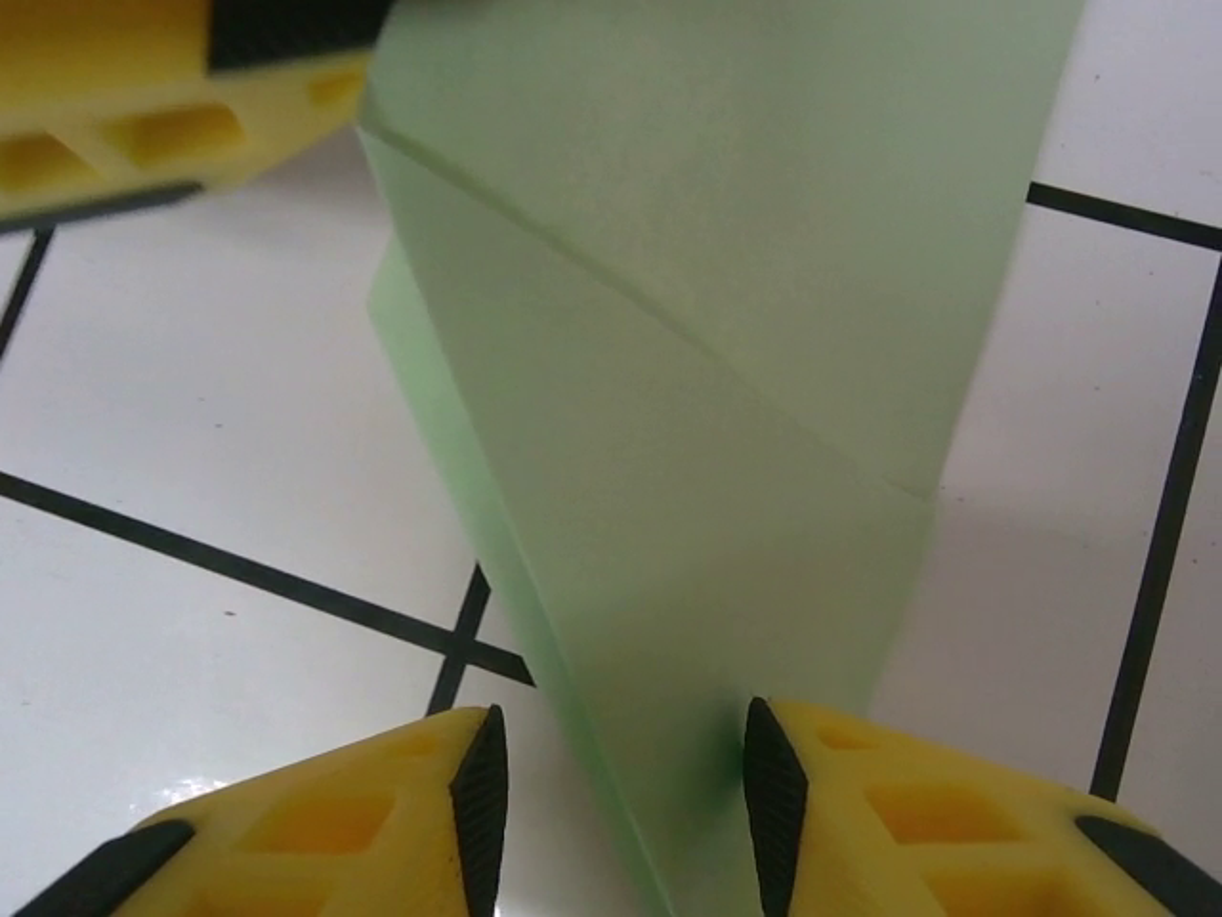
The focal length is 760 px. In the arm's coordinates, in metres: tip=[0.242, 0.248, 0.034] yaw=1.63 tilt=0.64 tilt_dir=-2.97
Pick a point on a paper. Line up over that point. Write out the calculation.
Paper: pixel (707, 234)
Where the gripper would land: (641, 712)
Error right in the image ≈ 0.014 m
Error up in the image ≈ 0.077 m
Image right, in the arm's axes = (cos(yaw), sin(yaw)) = (cos(1.63), sin(1.63)) = (-0.059, 0.998)
Image up, in the arm's axes = (-sin(yaw), cos(yaw)) = (-0.998, -0.059)
Move = error right × image right + error up × image up = 0.014 × (-0.059, 0.998) + 0.077 × (-0.998, -0.059) = (-0.078, 0.009) m
Target = tip + move = (0.242, 0.248) + (-0.078, 0.009) = (0.164, 0.257) m
Distance to move = √((-0.078)² + 0.009²) = 0.079 m
Lined up already (within 0.02 m)? 0.079 ≥ 0.02, so no
